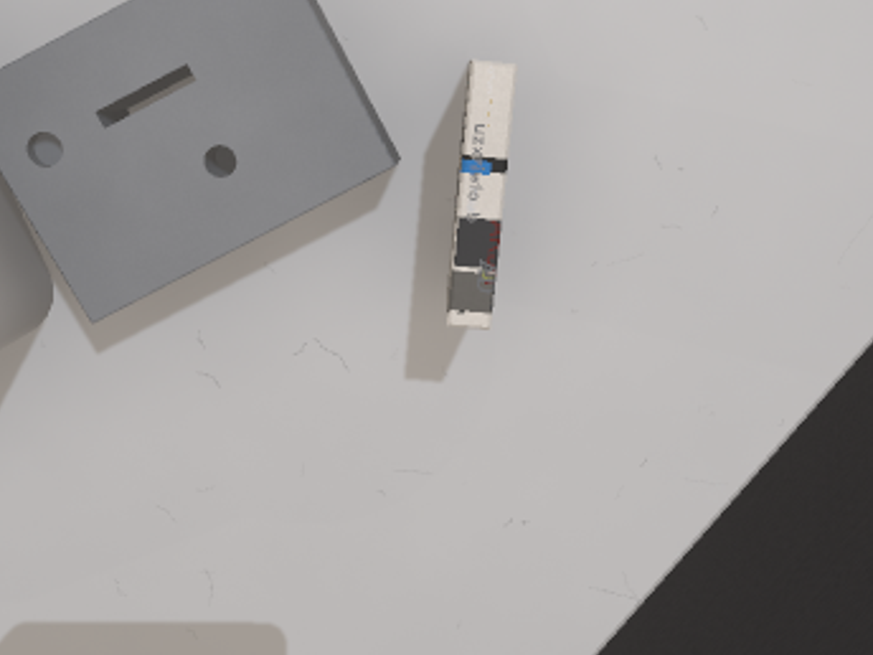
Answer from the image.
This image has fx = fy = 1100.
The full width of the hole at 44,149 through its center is 0.8 cm.
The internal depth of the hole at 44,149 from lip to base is 0.5 cm.
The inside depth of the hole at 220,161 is 1.4 cm.
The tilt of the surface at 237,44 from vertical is 90°.
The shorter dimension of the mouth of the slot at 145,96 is 0.4 cm.
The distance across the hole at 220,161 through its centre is 0.8 cm.
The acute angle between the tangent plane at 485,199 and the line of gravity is 89°.
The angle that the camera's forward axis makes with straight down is 13°.
